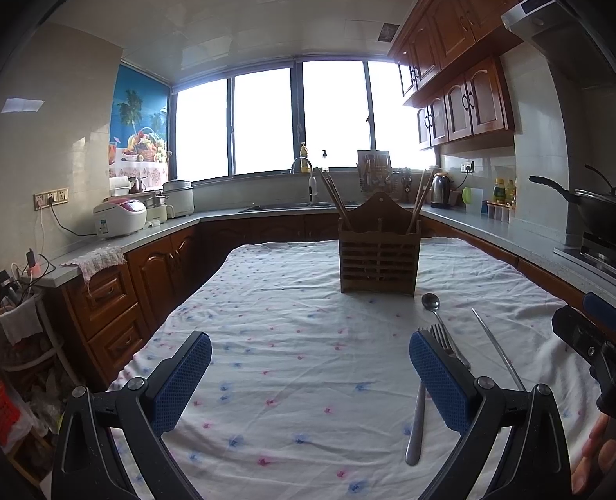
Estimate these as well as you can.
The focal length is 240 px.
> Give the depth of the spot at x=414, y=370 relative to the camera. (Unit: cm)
23.0 centimeters.
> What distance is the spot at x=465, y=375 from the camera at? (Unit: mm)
61 millimeters.
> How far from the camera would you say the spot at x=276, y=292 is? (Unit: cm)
45.6 centimeters.
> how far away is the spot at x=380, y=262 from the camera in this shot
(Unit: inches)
16.4 inches.
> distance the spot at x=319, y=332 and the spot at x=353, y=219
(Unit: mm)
239 millimeters.
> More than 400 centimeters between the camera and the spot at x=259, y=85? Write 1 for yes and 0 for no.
0
